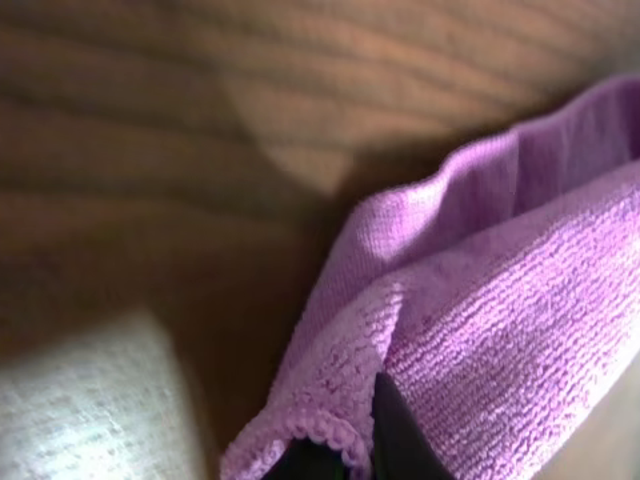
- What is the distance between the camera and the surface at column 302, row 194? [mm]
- 121 mm from the camera.
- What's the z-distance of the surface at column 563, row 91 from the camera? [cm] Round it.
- Close to 19 cm.
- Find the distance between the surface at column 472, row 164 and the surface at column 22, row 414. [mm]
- Roughly 144 mm in a straight line.
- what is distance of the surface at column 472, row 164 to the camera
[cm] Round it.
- Maybe 15 cm.
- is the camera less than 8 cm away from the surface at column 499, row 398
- nope
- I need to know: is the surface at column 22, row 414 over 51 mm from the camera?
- yep
